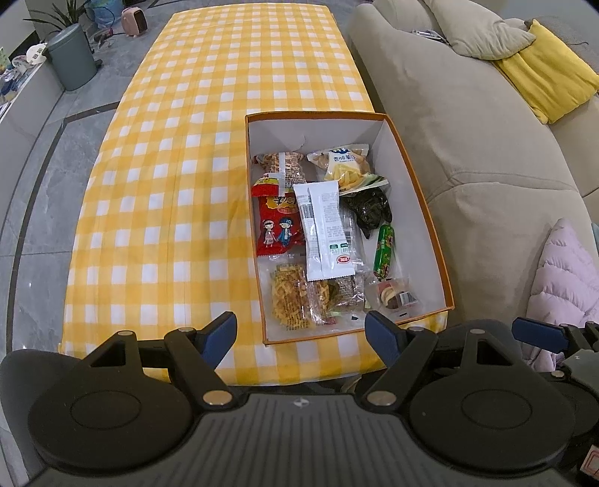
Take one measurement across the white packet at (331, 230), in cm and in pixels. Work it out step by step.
True span: about 13.7 cm
Edges: (323, 182), (339, 277)
Span in the image = sqrt((339 - 323)^2 + (277 - 182)^2) = 96 px
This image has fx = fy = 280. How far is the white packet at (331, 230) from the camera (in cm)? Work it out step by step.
Distance = focal length * true span / span in the image = 280 * 13.7 / 96 = 40.0 cm
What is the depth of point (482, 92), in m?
0.65
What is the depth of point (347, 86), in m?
0.56
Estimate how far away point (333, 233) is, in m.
0.38
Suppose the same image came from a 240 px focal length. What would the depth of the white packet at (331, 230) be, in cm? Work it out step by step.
Distance = focal length * true span / span in the image = 240 * 13.7 / 96 = 34.2 cm
